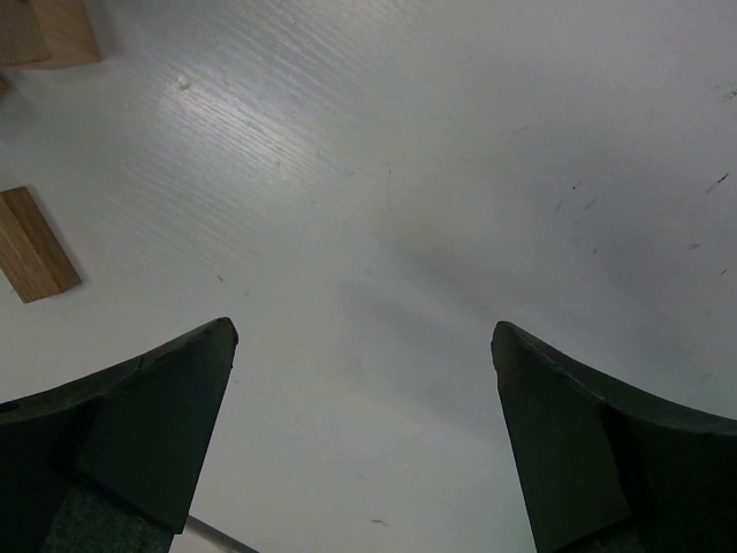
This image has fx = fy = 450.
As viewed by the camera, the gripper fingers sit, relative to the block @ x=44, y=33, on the right.
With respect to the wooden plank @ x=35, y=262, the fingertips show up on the right side of the frame.
